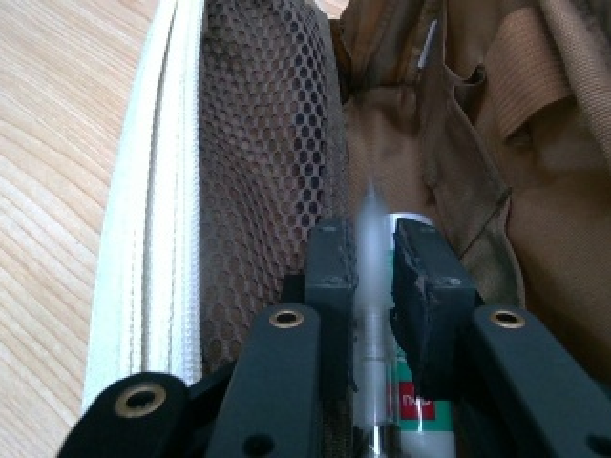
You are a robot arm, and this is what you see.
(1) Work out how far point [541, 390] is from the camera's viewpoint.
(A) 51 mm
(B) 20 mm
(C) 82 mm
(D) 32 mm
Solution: (A)
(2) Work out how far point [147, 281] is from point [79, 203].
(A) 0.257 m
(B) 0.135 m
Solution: (B)
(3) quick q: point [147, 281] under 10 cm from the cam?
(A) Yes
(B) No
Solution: (A)
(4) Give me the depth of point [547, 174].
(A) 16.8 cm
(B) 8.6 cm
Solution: (B)
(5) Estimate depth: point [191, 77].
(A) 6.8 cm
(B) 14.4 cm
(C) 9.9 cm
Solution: (C)
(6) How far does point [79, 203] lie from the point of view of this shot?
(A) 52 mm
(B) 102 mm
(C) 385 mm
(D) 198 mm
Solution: (D)
